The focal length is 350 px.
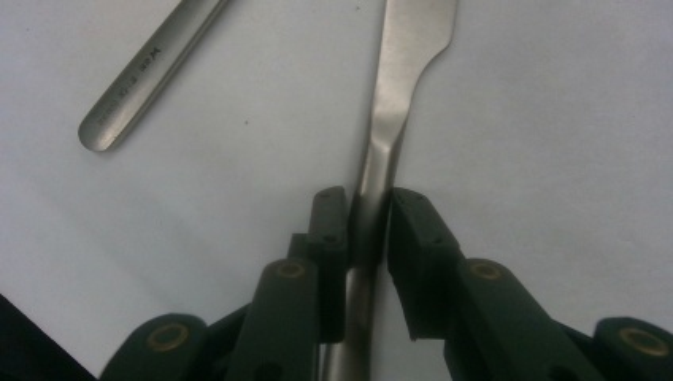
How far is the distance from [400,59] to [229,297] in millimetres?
93

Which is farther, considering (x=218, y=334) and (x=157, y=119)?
(x=157, y=119)

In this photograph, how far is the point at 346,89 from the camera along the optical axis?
10.6 cm

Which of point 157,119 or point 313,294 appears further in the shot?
point 157,119

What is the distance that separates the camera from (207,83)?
107 millimetres

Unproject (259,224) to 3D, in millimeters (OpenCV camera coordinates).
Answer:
(-25, 11, 111)

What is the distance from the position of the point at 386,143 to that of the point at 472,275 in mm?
53

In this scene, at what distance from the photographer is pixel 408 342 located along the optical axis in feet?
0.37

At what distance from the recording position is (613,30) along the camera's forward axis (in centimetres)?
10.2

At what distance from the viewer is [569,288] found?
10.9 cm

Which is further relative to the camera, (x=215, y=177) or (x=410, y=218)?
(x=215, y=177)

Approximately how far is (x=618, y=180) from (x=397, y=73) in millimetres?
76

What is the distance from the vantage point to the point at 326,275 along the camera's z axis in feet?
0.23

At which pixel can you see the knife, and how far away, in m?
[400, 96], 0.106 m

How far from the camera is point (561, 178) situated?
0.11m

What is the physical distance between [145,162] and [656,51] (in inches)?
6.30

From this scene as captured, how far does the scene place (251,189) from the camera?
11.0 centimetres

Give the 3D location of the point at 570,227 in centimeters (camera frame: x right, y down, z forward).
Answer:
(7.4, 1.2, 10.8)
